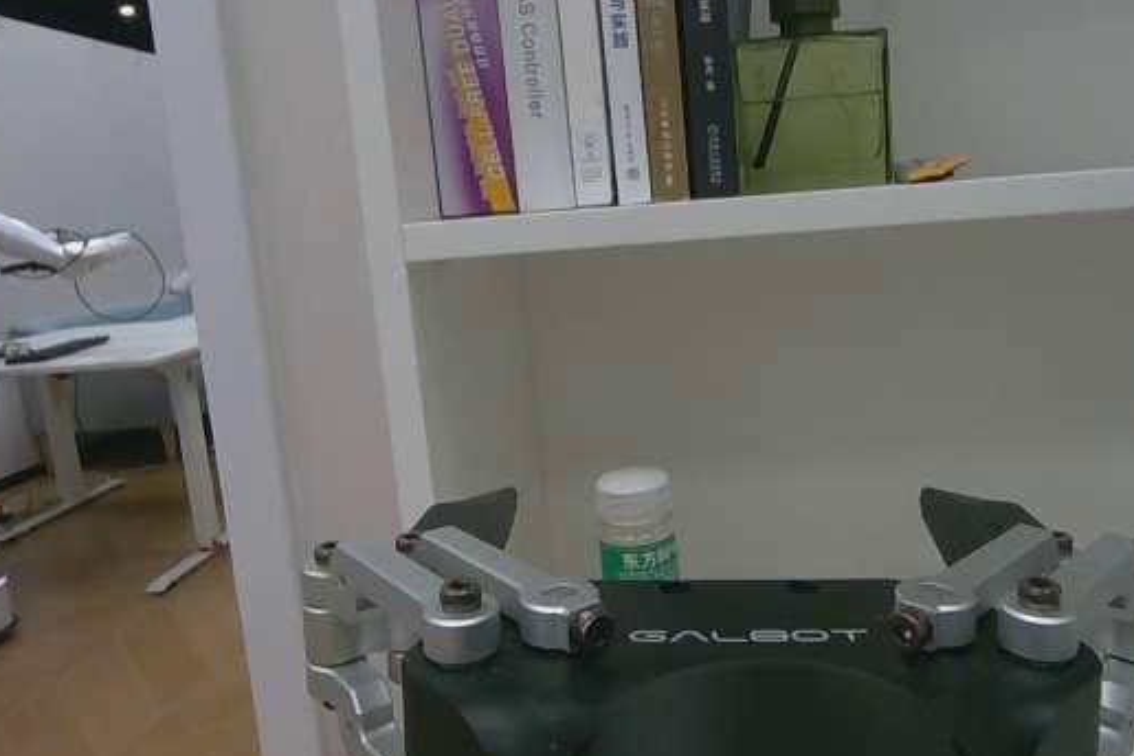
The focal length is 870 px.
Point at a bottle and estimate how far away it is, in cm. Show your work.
Pixel: (631, 497)
Edges: (600, 528), (670, 522)
Size in the image = sqrt((670 - 600)^2 + (528 - 522)^2) = 70 px
Actual size ≈ 3.6 cm
Depth = focal length * actual size / size in the image = 870 * 3.6 / 70 = 44.7 cm
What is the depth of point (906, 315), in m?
0.643
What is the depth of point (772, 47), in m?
0.500
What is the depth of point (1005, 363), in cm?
64.5
